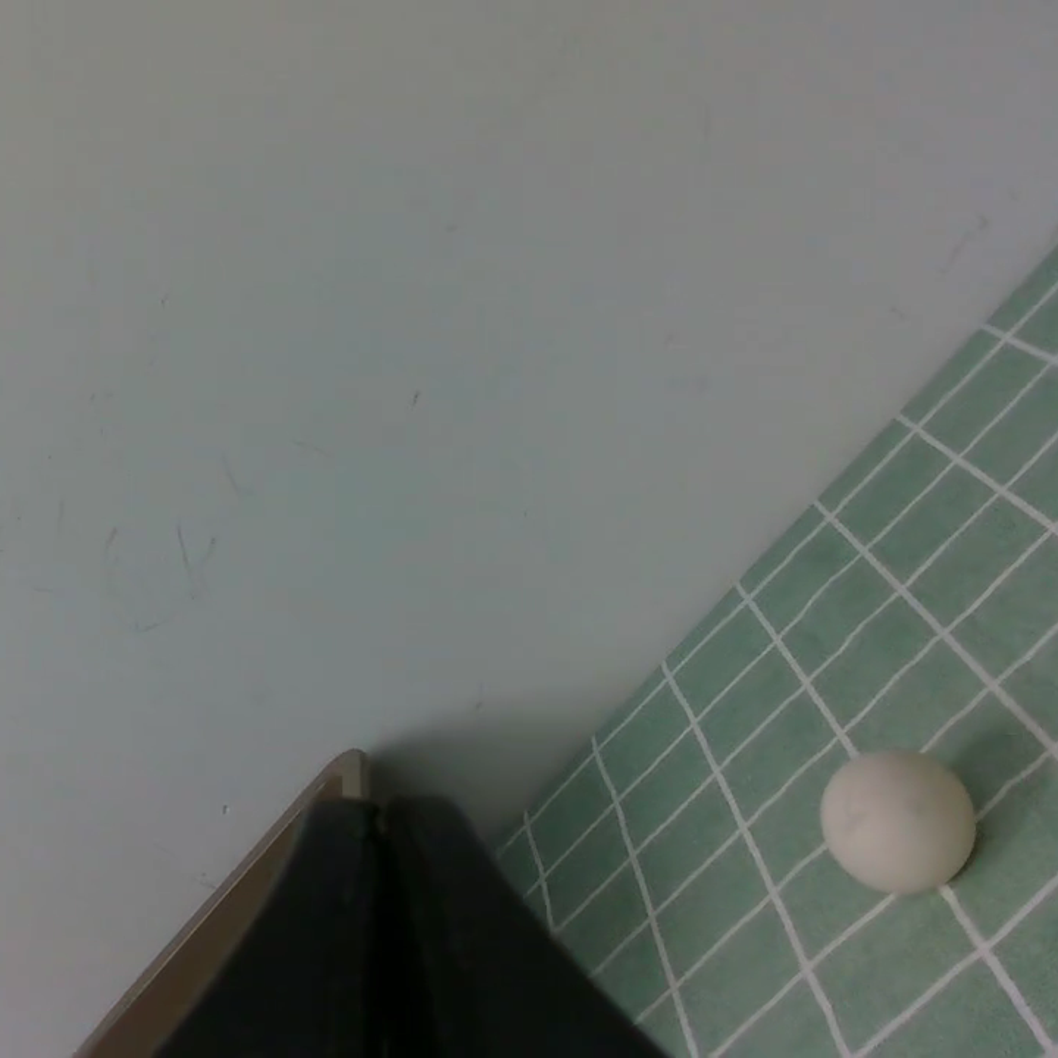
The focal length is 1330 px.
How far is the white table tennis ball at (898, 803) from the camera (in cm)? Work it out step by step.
Real span ~ 4.0 cm
Opposite edges: (898, 751), (898, 892)
Span in the image = 892 - 751 = 141 px
Distance = focal length * real span / span in the image = 1330 * 4.0 / 141 = 37.7 cm
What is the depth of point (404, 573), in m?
0.611
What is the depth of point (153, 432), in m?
0.588
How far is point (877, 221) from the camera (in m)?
0.556
